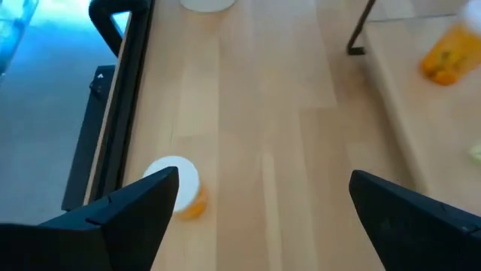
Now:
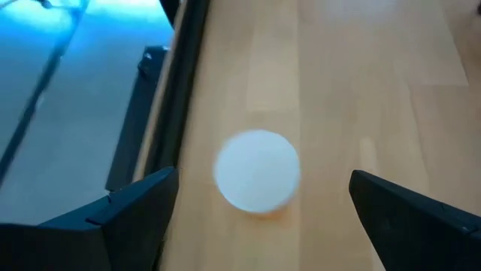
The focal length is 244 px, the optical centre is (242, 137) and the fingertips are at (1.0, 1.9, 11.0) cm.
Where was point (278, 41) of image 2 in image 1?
[203, 74]
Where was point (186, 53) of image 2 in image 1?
[126, 87]
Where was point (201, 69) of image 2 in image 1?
[140, 100]
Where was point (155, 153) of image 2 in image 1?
[100, 178]
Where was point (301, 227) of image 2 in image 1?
[216, 224]
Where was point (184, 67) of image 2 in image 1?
[124, 99]
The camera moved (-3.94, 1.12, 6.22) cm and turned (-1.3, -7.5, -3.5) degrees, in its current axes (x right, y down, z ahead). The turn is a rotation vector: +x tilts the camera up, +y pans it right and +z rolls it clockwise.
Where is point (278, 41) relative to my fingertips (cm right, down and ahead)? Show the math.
Same point in image 1: (203, 74)
Lens distortion: small
With the camera's turn undone = (203, 74) rotated by (1.3, 7.5, 3.5) degrees = (239, 68)
Disparity in x = 239 − 278 = -39 px
Pixels from centre = 239 − 242 = -3 px
Depth = (focal length × move right − pixels from centre × move ahead) ÷ disparity = (244 × (-3.94) − (-3) × 6.22) ÷ (-39) = (-961.36 − (-18.66)) ÷ (-39) = -942.7 ÷ (-39) = 24.2 cm
Right of the camera = (x − centre x) × depth ÷ focal length = (278 − 242) × 24.2 ÷ 244 = 3.6 cm
Down from the camera = (y − centre y) × depth ÷ focal length = (41 − 137) × 24.2 ÷ 244 = -9.5 cm
From the fingertips = (right, down, depth) − fingertips = (3.6, -9.5, 24.2) − (1.0, 1.9, 11.0) = (2.6, -11.4, 13.2) cm
Would the fingertips close on that exact spot? no
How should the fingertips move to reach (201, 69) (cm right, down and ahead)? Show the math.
Same point in image 1: (140, 100)
Lens distortion: small
With the camera's turn undone = (140, 100) rotated by (1.3, 7.5, 3.5) degrees = (178, 91)
Disparity in x = 178 − 201 = -23 px
Pixels from centre = 178 − 242 = -64 px
Depth = (focal length × move right − pixels from centre × move ahead) ÷ disparity = (244 × (-3.94) − (-64) × 6.22) ÷ (-23) = (-961.36 − (-398.08)) ÷ (-23) = -563.28 ÷ (-23) = 24.5 cm
Right of the camera = (x − centre x) × depth ÷ focal length = (201 − 242) × 24.5 ÷ 244 = -4.1 cm
Down from the camera = (y − centre y) × depth ÷ focal length = (69 − 137) × 24.5 ÷ 244 = -6.8 cm
From the fingertips = (right, down, depth) − fingertips = (-4.1, -6.8, 24.5) − (1.0, 1.9, 11.0) = (-5.1, -8.7, 13.5) cm
Would the fingertips close on that exact spot? no
